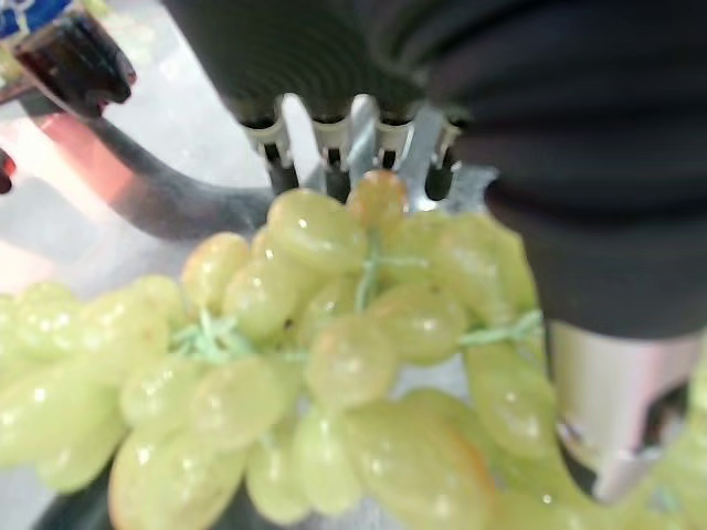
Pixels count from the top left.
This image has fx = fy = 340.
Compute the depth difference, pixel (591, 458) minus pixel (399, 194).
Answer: Approximately -4.6 cm.
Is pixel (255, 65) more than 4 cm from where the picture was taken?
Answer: yes
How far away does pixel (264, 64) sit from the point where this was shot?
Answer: Estimated at 7.1 cm.
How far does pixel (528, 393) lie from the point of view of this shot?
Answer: Looks like 9.3 cm.
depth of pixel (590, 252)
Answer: It's 5.1 cm away.
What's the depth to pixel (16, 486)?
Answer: About 14.7 cm from the camera.
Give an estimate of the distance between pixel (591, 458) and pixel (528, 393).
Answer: About 2.1 cm.
